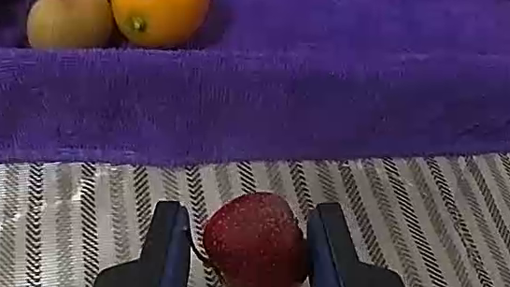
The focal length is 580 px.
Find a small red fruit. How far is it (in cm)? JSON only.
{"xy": [257, 248], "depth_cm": 10.8}
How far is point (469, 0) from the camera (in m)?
0.252
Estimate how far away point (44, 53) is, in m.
0.141
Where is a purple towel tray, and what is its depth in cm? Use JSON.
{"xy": [257, 98], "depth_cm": 15.6}
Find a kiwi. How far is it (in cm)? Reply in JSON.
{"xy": [67, 16], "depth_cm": 17.1}
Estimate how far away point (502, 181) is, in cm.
18.3
